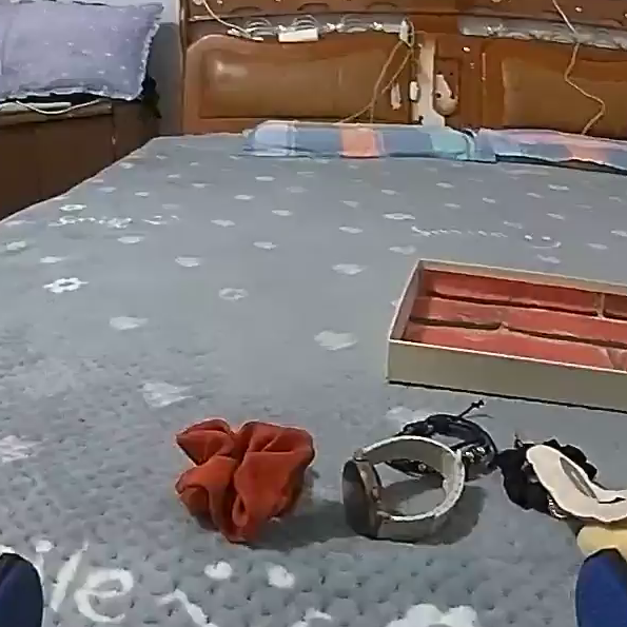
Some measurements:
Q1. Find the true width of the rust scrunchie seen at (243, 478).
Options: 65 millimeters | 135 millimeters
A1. 65 millimeters

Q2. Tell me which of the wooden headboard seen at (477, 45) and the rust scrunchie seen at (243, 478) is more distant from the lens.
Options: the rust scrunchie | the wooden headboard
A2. the wooden headboard

